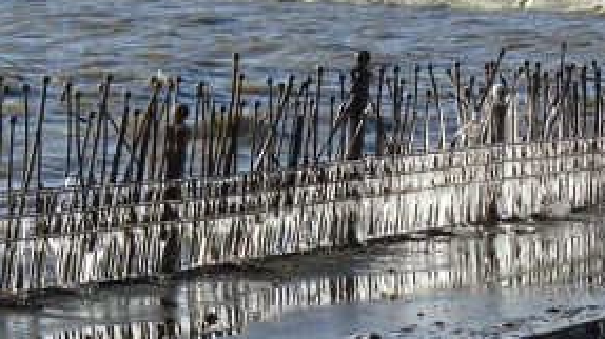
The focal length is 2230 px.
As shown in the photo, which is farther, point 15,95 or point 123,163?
point 15,95

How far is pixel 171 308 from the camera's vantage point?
14.8 metres

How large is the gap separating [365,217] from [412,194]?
2.12 ft

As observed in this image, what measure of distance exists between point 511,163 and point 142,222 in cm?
579

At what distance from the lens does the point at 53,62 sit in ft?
232

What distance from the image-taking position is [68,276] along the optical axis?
15544mm

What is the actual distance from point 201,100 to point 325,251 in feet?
10.4

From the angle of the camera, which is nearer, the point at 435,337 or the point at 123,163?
the point at 435,337

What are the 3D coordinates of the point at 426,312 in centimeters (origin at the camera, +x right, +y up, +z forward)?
(84, -96, 1498)

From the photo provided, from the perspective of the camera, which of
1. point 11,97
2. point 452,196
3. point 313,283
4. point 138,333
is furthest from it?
point 11,97

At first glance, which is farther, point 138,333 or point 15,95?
point 15,95

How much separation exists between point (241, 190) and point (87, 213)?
190 centimetres

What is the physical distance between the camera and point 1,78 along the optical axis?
16381 millimetres

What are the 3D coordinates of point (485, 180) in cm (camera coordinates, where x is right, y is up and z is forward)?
(171, -10, 2082)

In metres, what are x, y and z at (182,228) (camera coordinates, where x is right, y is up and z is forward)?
(-0.90, -0.44, 16.73)

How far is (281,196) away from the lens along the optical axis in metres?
17.9

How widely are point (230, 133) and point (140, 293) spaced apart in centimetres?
311

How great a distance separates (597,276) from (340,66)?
58580 mm

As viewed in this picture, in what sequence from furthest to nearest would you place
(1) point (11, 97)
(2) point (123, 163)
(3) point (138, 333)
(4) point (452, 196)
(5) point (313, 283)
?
(1) point (11, 97) > (2) point (123, 163) > (4) point (452, 196) > (5) point (313, 283) > (3) point (138, 333)

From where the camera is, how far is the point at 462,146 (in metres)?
21.3

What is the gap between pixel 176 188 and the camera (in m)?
16.7

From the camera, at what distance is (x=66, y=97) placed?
1808 cm

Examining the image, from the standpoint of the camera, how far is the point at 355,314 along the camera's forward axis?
14776mm
